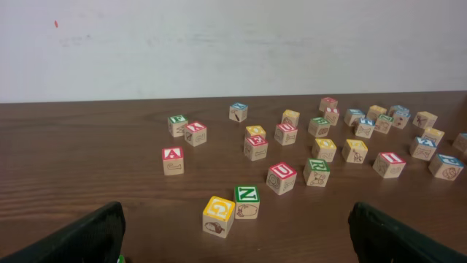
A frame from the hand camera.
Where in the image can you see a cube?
x=173, y=154
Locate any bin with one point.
no bin in this image
